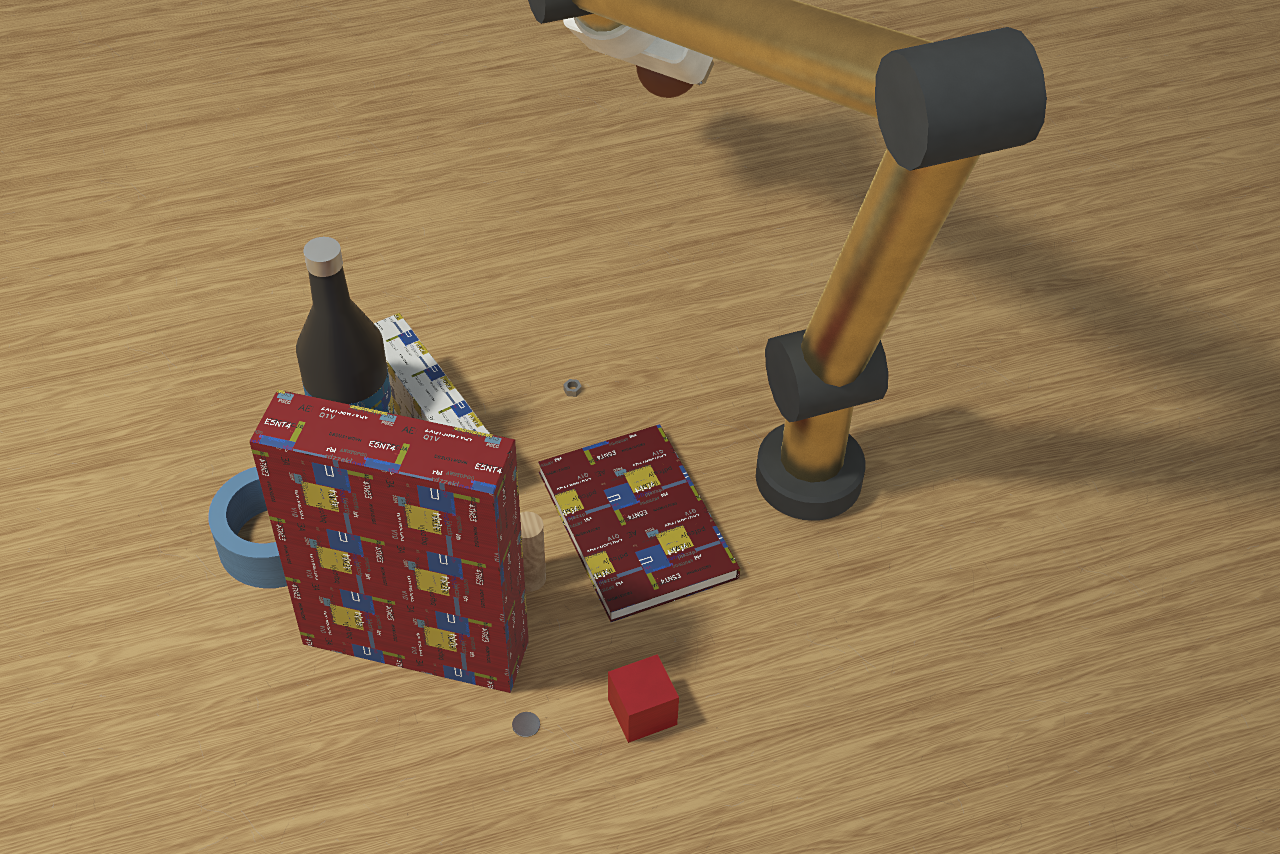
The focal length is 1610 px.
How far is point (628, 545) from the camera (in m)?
1.48
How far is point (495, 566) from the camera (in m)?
1.25
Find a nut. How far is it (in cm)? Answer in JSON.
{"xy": [572, 391], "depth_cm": 161.3}
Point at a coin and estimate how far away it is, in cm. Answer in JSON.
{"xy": [526, 724], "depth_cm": 137.4}
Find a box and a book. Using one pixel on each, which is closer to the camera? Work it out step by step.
Box: at (397, 537), depth ≈ 125.6 cm
Book: at (637, 522), depth ≈ 149.7 cm
Compare the depths: 125.6 < 149.7
Closer: box
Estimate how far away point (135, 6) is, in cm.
203.1
